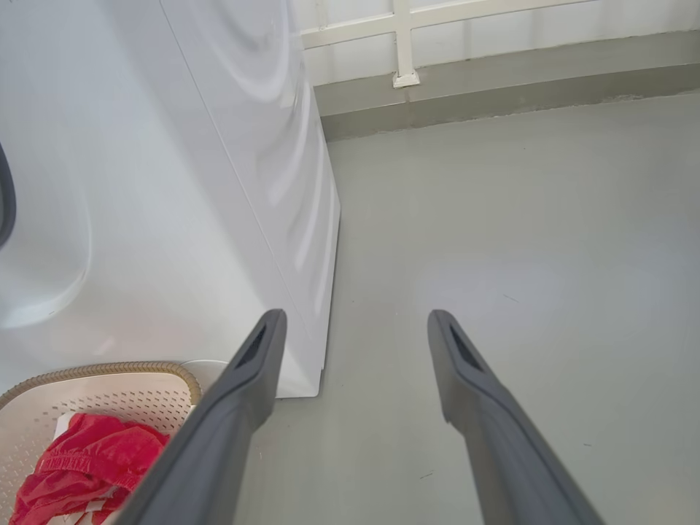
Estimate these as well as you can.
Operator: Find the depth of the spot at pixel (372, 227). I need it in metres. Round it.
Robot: 0.76
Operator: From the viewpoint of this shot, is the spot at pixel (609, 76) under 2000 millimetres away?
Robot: Yes.
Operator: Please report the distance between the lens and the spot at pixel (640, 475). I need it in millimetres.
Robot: 364
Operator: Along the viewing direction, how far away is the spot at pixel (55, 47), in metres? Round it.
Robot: 0.19
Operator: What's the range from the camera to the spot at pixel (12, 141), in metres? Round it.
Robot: 0.25
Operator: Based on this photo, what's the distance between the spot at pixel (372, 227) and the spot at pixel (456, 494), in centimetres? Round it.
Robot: 51
